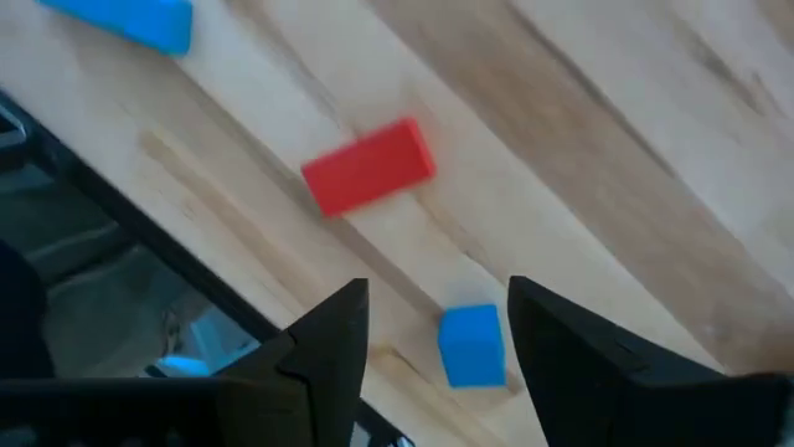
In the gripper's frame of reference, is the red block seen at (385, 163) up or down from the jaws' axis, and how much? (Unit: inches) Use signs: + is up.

0.6

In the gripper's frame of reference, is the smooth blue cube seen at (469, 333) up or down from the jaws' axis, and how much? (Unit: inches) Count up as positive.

-2.8

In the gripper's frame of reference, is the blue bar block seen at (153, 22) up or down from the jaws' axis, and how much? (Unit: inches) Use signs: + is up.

3.1

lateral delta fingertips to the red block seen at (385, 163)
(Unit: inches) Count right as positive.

-0.8

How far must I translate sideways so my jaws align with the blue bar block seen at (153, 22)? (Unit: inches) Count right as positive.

-5.2

